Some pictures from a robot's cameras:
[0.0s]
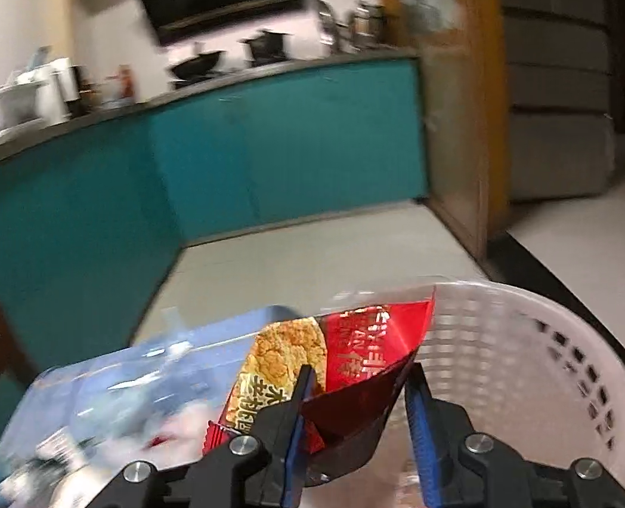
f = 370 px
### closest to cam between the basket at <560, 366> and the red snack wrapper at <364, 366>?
red snack wrapper

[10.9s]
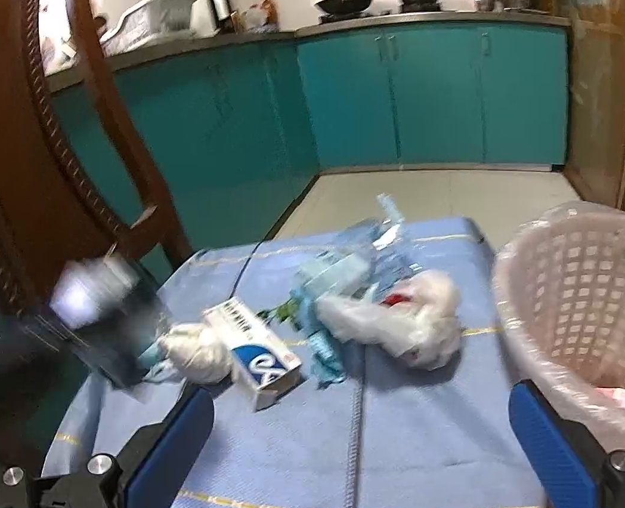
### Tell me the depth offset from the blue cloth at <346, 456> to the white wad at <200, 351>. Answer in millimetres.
72

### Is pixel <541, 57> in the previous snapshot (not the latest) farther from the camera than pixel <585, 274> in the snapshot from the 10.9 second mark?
yep

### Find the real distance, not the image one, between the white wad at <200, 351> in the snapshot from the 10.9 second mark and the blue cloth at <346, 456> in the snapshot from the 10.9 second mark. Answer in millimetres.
148

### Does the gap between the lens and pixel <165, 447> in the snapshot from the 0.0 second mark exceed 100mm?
yep

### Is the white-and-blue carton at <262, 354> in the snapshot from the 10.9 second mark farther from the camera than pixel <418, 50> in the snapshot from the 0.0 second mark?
nope

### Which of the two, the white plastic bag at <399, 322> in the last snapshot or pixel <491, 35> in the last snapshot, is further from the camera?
pixel <491, 35> in the last snapshot

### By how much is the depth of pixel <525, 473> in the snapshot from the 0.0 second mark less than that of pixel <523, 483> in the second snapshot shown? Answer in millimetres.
108

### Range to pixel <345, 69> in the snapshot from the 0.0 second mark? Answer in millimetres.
1524

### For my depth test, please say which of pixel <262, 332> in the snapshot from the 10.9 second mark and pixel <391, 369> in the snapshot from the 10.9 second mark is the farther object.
pixel <262, 332> in the snapshot from the 10.9 second mark

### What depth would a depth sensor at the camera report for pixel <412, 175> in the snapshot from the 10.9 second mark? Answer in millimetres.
1747

